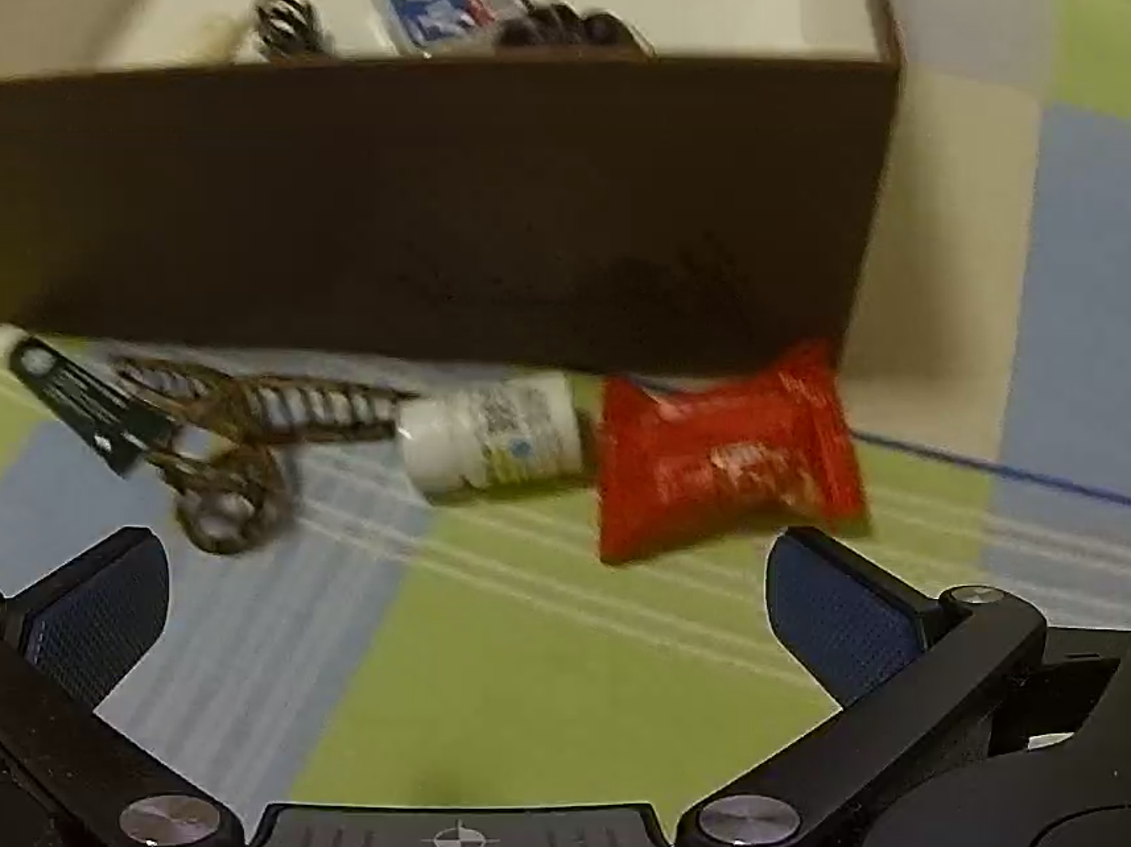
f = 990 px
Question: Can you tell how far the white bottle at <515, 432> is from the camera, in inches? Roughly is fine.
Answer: 10 in

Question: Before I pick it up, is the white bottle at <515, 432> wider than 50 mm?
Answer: no

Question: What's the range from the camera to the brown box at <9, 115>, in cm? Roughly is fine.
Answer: 24 cm

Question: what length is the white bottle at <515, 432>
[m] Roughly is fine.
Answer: 0.05 m

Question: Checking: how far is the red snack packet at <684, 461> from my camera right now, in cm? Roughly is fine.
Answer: 24 cm

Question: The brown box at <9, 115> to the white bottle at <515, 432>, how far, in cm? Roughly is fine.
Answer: 16 cm

